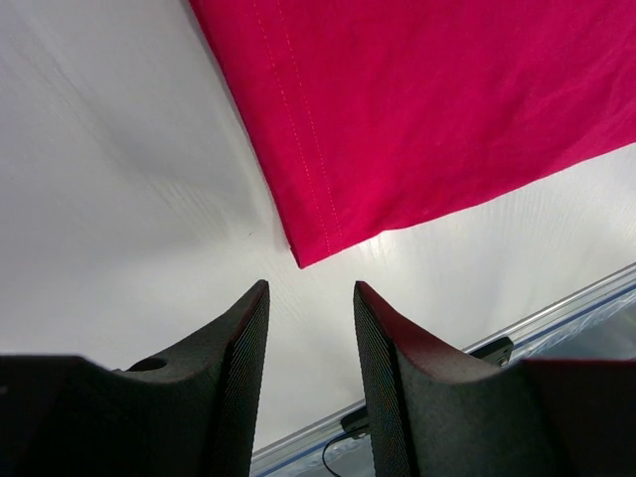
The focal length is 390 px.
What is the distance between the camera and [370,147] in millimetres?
155

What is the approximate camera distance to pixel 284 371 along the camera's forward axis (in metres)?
0.280

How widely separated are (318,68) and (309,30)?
1.2 centimetres

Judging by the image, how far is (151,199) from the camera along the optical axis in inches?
5.50

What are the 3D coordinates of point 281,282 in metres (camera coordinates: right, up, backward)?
(-0.019, -0.022, -0.203)

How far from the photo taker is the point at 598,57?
6.34 inches

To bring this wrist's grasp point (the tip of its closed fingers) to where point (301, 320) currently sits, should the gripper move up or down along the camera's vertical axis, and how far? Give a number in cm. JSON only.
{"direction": "down", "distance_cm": 3.0}

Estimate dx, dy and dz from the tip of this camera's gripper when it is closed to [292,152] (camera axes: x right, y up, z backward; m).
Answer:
(-0.006, 0.050, 0.006)

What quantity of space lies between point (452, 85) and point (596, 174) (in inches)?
6.09

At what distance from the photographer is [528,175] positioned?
0.191 m

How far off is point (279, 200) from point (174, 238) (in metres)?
0.045

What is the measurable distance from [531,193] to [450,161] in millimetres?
85

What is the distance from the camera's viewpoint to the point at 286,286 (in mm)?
207

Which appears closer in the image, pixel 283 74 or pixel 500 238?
pixel 283 74

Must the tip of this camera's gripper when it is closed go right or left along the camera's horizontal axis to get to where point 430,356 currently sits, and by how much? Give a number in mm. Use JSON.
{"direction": "right", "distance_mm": 26}

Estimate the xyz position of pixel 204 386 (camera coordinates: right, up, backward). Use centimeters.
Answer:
(-1.8, -2.3, -6.0)

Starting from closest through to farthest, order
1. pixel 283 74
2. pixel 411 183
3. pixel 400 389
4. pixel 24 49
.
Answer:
pixel 400 389 < pixel 24 49 < pixel 283 74 < pixel 411 183

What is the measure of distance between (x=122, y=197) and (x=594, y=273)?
415mm

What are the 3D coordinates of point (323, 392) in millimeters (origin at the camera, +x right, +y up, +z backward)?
(4, -131, -337)

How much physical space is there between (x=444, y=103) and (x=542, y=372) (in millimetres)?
139

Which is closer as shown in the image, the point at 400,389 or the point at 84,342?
the point at 400,389

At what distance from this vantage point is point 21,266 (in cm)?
14.0

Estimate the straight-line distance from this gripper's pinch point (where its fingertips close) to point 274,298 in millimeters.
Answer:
67

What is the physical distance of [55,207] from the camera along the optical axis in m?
0.128

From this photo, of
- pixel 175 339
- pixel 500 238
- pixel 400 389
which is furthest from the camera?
pixel 500 238

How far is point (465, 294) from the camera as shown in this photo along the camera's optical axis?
0.299 m
